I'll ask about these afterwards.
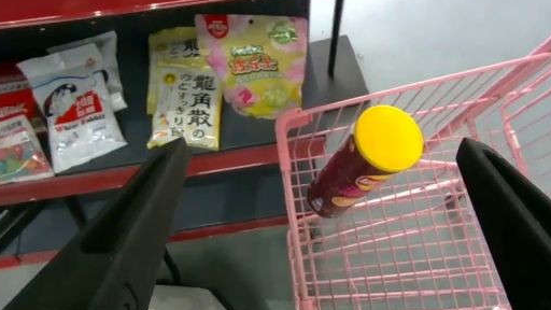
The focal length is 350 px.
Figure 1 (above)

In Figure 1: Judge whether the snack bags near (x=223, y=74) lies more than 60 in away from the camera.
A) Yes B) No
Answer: B
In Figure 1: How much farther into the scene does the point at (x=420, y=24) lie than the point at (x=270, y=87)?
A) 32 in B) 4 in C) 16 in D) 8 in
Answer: A
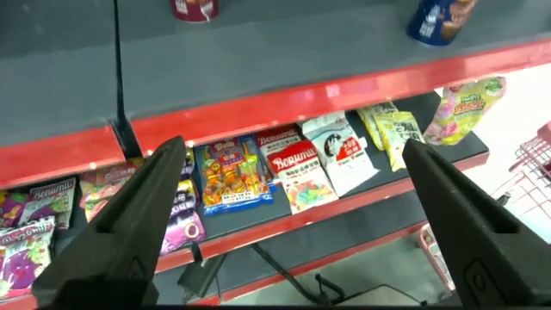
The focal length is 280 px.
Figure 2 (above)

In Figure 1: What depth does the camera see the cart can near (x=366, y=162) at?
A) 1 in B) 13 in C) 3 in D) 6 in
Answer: B
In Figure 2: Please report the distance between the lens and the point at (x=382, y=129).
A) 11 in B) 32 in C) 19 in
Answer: B
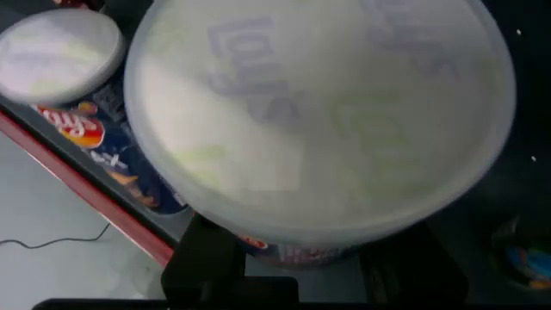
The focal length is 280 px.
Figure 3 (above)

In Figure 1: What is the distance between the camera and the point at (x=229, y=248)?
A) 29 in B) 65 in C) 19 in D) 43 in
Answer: D
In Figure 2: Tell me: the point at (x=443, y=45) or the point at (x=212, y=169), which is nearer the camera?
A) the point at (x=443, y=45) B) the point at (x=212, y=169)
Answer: A
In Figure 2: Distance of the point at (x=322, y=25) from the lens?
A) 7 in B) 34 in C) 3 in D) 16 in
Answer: D
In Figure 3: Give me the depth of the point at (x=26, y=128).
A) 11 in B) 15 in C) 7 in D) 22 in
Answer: B
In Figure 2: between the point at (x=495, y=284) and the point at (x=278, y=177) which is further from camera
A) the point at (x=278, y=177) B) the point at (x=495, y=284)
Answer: A
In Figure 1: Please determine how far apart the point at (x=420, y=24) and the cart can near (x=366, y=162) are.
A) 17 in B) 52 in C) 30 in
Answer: B
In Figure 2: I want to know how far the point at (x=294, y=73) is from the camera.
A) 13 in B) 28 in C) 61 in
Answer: A
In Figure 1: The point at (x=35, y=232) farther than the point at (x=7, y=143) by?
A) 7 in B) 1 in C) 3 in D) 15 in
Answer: D
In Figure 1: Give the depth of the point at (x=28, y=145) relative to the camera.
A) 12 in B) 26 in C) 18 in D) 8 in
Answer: B
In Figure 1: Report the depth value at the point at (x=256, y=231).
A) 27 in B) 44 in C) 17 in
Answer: B
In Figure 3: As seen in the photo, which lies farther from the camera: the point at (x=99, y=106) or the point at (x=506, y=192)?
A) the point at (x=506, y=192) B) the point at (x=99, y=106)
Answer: A
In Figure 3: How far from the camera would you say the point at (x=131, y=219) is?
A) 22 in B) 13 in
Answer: B
